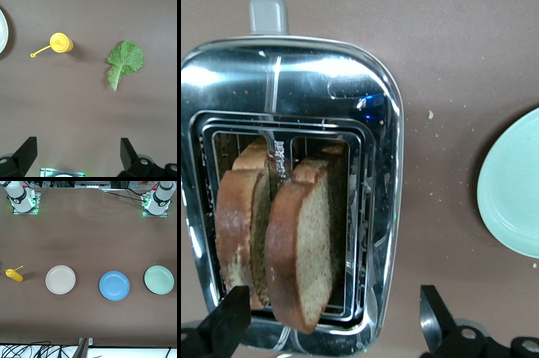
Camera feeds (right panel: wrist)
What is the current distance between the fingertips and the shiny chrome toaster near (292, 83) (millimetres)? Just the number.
121
